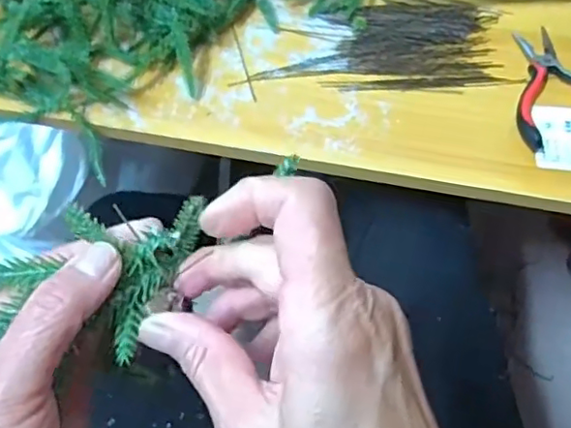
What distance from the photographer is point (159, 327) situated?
209mm

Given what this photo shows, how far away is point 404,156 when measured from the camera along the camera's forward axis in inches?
17.53

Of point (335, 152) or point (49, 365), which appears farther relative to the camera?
point (335, 152)

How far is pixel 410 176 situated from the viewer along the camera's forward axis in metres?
0.44

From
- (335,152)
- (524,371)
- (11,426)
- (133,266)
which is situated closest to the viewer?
(11,426)

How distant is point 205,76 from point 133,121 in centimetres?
7.2

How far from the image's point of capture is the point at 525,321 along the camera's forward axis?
903 millimetres

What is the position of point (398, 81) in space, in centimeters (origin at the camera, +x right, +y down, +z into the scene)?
(9.2, -10.8, 48.2)

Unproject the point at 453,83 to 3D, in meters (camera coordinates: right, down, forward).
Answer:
(0.135, -0.105, 0.478)

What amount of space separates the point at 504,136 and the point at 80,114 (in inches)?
13.01

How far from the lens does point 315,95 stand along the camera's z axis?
477 millimetres

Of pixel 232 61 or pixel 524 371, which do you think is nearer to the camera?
pixel 232 61

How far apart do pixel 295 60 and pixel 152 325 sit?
0.34m

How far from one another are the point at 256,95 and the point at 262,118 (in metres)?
0.02

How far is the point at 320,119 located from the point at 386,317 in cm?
29.9

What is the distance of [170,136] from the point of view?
0.46 metres

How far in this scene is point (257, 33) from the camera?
20.29 inches

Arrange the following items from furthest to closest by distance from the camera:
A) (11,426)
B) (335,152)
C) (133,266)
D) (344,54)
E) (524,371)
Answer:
(524,371), (344,54), (335,152), (133,266), (11,426)

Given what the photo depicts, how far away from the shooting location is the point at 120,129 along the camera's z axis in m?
0.47

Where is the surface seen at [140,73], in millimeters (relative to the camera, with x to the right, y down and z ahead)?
(-118, -115, 481)

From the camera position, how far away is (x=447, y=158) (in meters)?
0.45

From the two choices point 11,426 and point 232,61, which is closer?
point 11,426

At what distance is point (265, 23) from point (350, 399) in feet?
1.37
